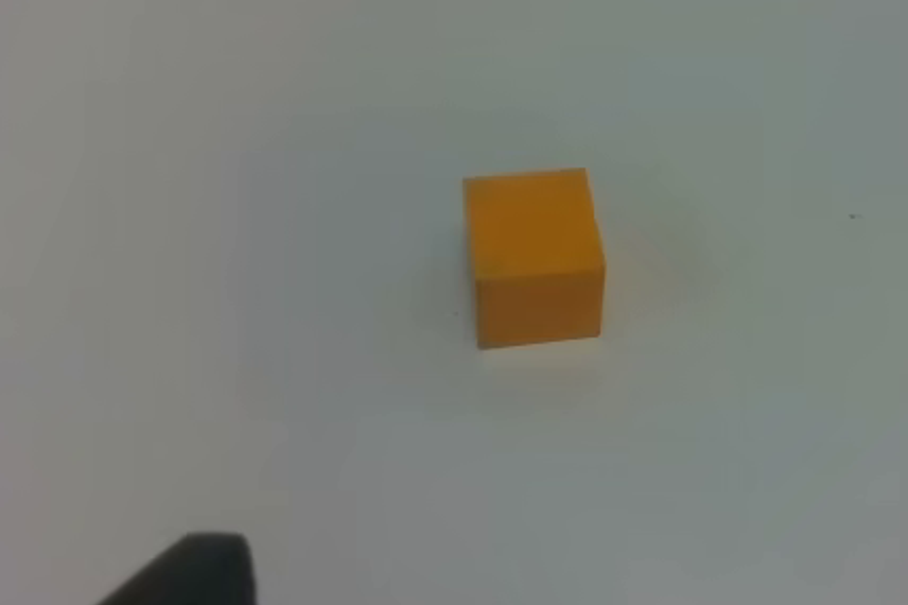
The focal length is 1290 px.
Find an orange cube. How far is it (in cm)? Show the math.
Pixel: (533, 255)
Endpoints: (528, 172), (544, 343)
Size in pixels = sqrt((544 - 528)**2 + (343 - 172)**2) = 172 px
Actual size ~ 5.5 cm
Depth = focal length * actual size / size in pixels = 1290 * 5.5 / 172 = 41.2 cm
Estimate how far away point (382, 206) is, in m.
0.446
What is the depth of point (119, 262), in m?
0.430
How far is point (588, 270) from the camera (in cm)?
38.3
